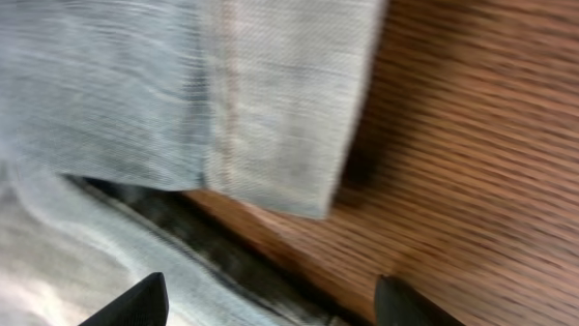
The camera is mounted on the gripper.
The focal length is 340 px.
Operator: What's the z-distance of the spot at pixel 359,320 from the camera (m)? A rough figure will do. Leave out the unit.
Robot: 0.11
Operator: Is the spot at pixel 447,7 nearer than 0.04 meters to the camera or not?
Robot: Nope.
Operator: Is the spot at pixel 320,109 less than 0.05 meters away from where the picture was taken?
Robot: Nope.
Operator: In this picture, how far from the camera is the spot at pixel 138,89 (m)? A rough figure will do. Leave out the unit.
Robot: 0.09
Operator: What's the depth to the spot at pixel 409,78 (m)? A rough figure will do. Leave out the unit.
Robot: 0.08
